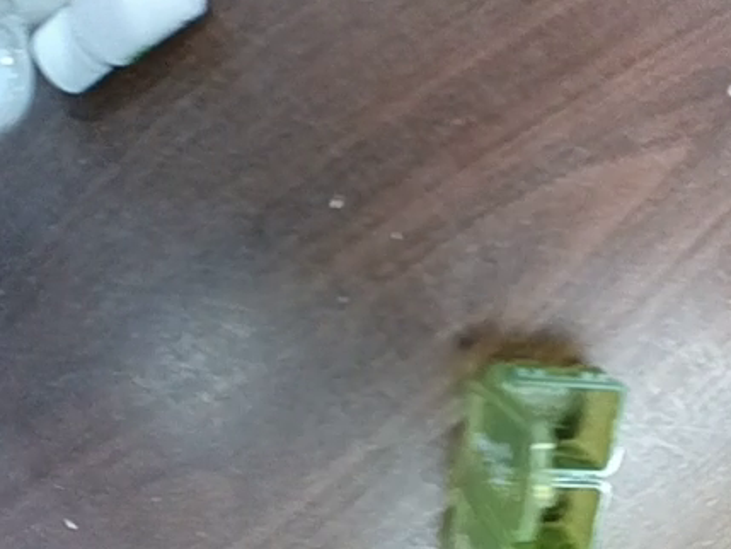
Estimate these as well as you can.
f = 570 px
| camera depth of pixel <690, 193> | 15.5 cm |
| pixel <60, 57> or pixel <142, 382> farther away | pixel <142, 382> |
| Euclidean distance pixel <348, 130> to pixel <690, 193> | 10.6 cm |
| depth to pixel <680, 360> | 15.9 cm |
| pixel <348, 130> depth from viewpoint | 16.6 cm |
| pixel <60, 57> / pixel <142, 382> distance | 10.7 cm |
